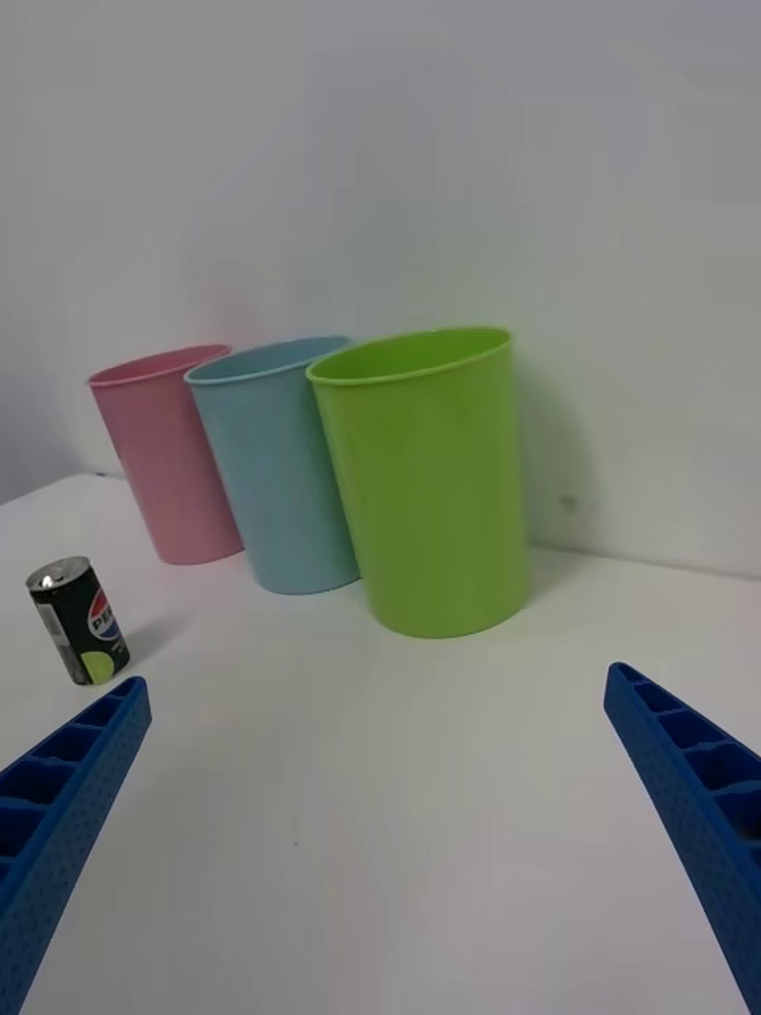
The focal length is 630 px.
<question>How long is it, the small dark grey aluminum can at [78, 617] (cm)?</question>
<answer>11.3 cm</answer>
<question>The light blue bin at [284, 463] is how far from the lime green bin at [428, 476] (cm)?</question>
<answer>15.8 cm</answer>
<question>As seen in the photo, which lies farther from the camera: the pink bin at [168, 451] or the lime green bin at [428, 476]?</question>
<answer>the pink bin</answer>
